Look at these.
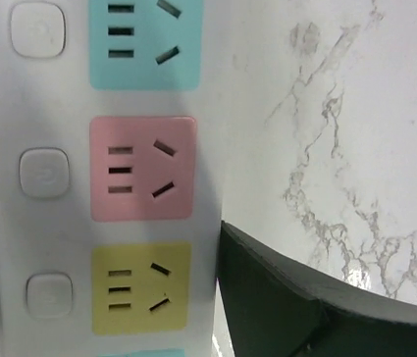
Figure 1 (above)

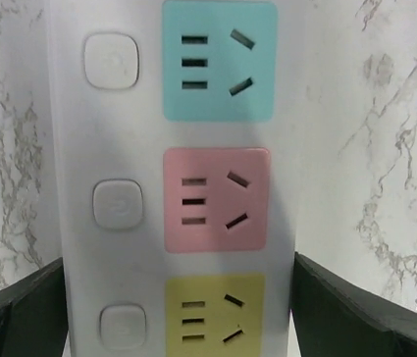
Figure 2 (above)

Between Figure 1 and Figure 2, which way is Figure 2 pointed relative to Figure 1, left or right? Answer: Left.
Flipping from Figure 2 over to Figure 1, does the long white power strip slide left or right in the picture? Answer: Left.
